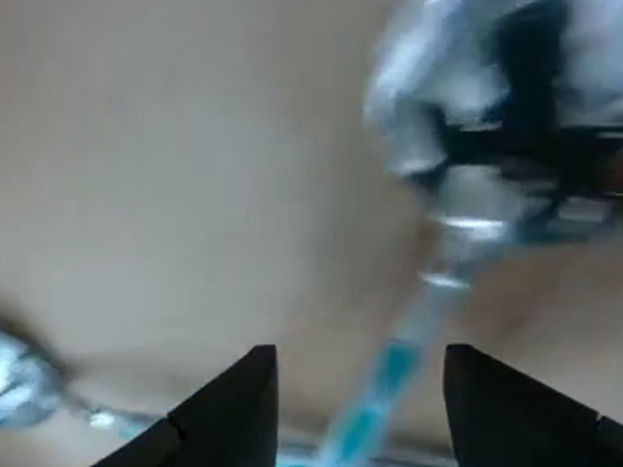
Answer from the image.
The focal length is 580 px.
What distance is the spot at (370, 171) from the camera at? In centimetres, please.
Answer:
10.2
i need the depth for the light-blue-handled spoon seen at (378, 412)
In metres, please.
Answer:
0.121
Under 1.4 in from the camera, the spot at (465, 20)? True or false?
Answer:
false
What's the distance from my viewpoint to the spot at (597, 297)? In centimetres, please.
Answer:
10.3
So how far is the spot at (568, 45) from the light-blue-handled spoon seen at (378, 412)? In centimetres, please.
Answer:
7.9
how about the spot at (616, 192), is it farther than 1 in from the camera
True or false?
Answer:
true
